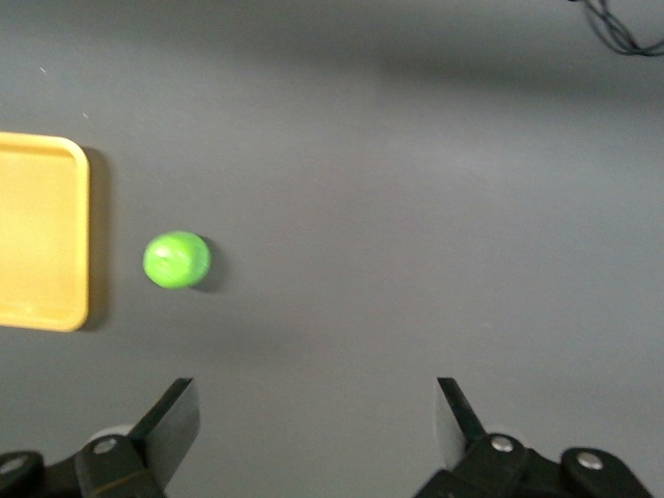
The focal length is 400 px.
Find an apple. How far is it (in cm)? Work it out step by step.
Location: (175, 258)
Opposite edges: (143, 260), (211, 260)
Size in pixels = 211 - 143 = 68 px
Physical size: about 8.6 cm
Distance = focal length * physical size / size in pixels = 400 * 8.6 / 68 = 50.6 cm
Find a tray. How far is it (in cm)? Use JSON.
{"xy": [35, 234], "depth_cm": 57.4}
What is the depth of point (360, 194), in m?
0.543
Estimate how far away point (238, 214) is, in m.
0.556
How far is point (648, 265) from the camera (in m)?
0.534
